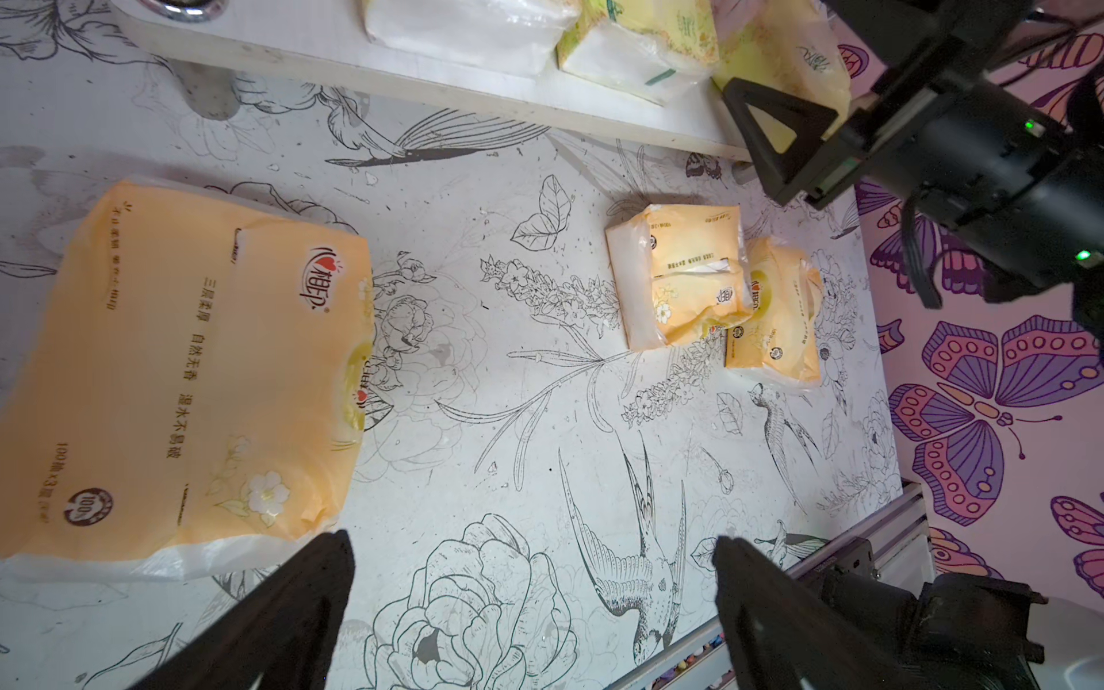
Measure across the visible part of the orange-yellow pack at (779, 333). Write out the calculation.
Physical size ≈ 13.0 cm
Opposite edges: (769, 381), (799, 249)
Size in the image = √((799 − 769)² + (381 − 249)²) = 135 px
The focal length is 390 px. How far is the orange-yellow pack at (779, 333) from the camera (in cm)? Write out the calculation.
Depth = focal length × physical size / size in the image = 390 × 13.0 / 135 = 37.6 cm
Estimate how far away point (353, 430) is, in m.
0.17
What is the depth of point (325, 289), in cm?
16.7
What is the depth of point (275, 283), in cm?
15.9
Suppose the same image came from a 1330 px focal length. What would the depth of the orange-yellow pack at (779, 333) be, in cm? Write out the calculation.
Depth = focal length × physical size / size in the image = 1330 × 13.0 / 135 = 128.1 cm
